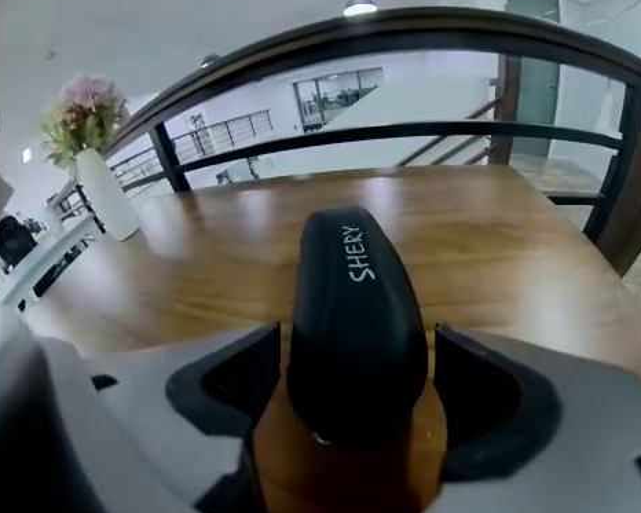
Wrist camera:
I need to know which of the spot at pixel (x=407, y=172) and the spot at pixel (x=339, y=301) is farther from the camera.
The spot at pixel (x=407, y=172)
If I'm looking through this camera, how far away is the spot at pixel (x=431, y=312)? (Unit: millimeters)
132 mm
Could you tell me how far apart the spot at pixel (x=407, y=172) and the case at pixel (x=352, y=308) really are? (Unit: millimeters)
290 mm
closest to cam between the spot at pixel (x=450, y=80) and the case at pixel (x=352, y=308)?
The case at pixel (x=352, y=308)
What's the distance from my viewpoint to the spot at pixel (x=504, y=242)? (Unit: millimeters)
154 mm
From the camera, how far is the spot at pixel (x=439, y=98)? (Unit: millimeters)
1170 mm
